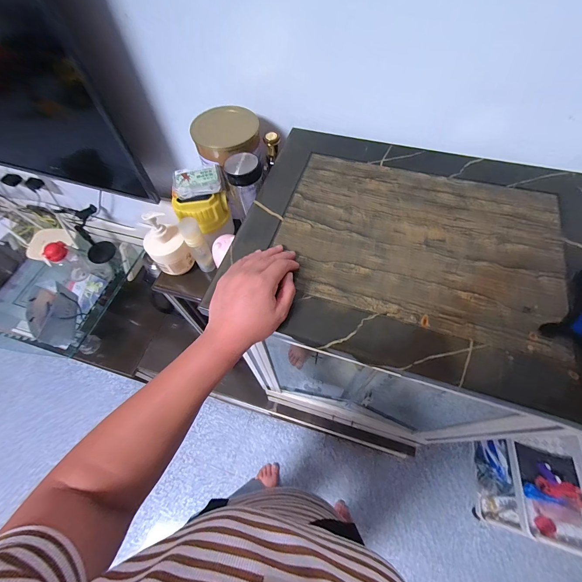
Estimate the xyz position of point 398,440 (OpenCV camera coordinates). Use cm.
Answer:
(35.7, 49.6, 97.4)

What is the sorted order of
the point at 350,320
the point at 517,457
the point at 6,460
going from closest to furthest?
the point at 350,320 < the point at 517,457 < the point at 6,460

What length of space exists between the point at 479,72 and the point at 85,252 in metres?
1.502

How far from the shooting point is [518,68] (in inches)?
30.40

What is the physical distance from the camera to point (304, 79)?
844 millimetres

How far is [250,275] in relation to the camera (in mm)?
367

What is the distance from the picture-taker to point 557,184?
0.491 metres

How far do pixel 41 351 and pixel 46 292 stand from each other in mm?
729

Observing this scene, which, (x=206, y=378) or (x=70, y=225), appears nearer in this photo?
(x=206, y=378)

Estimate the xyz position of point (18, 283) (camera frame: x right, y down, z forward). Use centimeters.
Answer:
(-128.9, -3.6, 138.7)

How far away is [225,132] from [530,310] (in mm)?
577

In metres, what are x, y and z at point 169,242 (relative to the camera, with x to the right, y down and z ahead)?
(-0.224, -0.090, 0.543)

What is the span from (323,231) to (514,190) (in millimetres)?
334

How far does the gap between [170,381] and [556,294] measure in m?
0.516

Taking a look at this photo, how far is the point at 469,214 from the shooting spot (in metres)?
0.474

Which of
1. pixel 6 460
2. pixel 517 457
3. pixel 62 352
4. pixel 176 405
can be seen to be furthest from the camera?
pixel 6 460

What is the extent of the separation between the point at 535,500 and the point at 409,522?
46.8 centimetres

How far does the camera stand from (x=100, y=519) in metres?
0.304

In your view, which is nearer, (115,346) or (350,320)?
(350,320)

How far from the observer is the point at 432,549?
112.5 centimetres

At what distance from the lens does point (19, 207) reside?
1.162m

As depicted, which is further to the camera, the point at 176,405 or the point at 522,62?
the point at 522,62

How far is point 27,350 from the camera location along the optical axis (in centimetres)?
151.9
